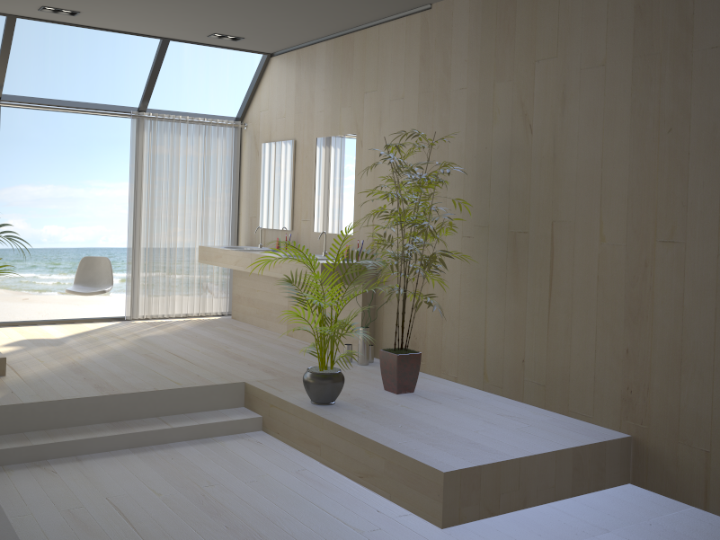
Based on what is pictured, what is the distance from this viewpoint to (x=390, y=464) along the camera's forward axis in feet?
13.4

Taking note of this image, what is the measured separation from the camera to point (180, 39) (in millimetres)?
7326

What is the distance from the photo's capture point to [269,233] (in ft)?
26.3

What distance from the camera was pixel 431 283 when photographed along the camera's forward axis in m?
5.93

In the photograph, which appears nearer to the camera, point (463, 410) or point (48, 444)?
point (48, 444)

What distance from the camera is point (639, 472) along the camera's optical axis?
4.49m

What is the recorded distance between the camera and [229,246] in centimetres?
794

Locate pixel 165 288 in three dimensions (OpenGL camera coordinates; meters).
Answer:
(-1.99, -0.19, -8.12)

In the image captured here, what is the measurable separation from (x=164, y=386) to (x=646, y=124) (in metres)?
3.36

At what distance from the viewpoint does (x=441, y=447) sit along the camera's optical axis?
164 inches

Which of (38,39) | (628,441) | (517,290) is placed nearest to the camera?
(628,441)

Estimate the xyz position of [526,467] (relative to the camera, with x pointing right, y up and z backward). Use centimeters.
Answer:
(82, -98, -407)

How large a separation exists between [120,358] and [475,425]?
2.89 m

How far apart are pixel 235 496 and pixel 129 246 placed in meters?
4.35

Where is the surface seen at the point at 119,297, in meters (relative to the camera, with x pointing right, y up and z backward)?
(-5.42, -0.63, -17.79)

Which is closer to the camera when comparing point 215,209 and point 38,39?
point 215,209

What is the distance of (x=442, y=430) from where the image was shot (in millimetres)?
4454

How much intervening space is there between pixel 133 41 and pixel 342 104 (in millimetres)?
12209

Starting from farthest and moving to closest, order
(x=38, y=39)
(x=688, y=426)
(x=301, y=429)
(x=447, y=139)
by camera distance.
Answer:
(x=38, y=39) → (x=447, y=139) → (x=301, y=429) → (x=688, y=426)

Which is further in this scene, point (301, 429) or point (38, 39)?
point (38, 39)

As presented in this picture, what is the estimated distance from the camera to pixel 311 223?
289 inches

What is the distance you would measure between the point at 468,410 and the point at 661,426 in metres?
1.10

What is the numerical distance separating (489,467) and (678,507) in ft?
3.52
